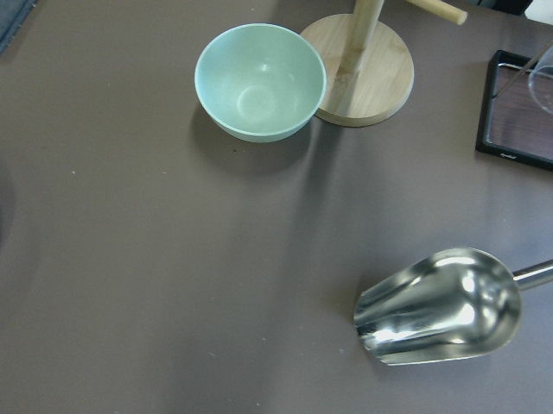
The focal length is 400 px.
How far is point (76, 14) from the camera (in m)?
0.493
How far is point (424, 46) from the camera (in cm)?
49.2
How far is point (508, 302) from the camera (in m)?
0.363
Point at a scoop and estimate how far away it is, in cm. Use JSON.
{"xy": [452, 306], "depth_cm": 37.4}
